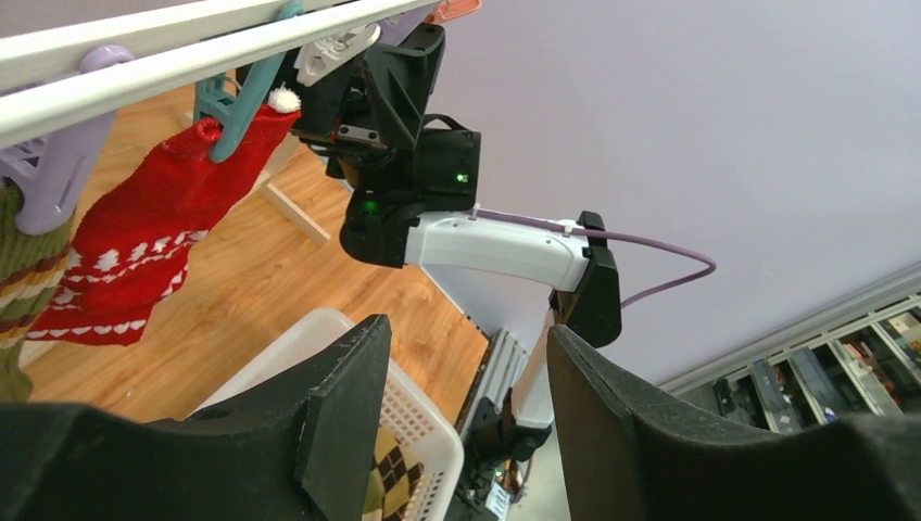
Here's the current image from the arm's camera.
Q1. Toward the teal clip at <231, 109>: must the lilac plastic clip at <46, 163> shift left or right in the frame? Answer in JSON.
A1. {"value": "right"}

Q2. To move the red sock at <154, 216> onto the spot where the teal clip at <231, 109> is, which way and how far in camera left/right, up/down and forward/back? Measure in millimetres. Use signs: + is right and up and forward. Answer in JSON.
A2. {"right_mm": 48, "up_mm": 40, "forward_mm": -26}

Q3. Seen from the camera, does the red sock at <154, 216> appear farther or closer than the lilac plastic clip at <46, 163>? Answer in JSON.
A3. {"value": "farther"}

